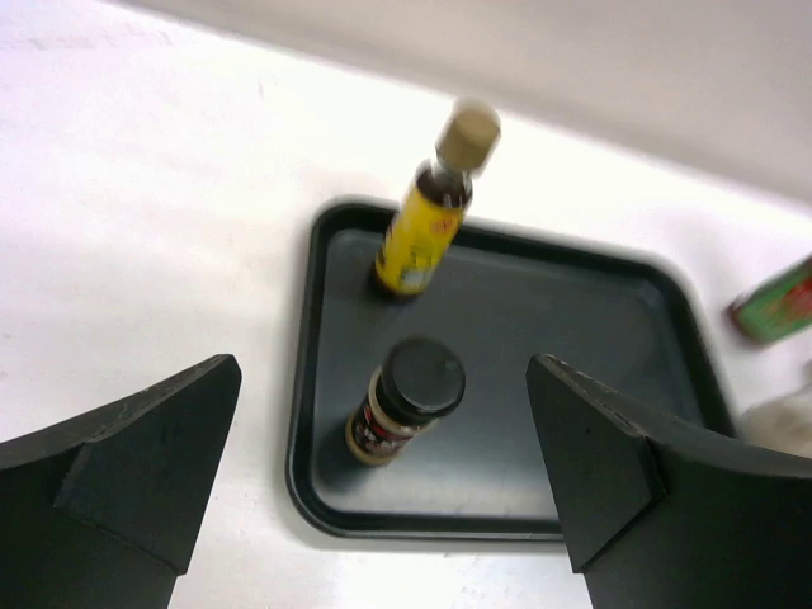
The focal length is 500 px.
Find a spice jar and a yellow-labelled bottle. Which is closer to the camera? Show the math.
Spice jar: pixel (415, 390), depth ≈ 22.3 cm
Yellow-labelled bottle: pixel (421, 234), depth ≈ 31.1 cm
Comparison: 22.3 < 31.1
Closer: spice jar
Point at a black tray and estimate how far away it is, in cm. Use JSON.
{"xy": [509, 298], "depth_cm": 40.9}
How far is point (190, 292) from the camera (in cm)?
33.0
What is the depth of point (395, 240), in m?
0.330
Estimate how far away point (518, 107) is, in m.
0.549
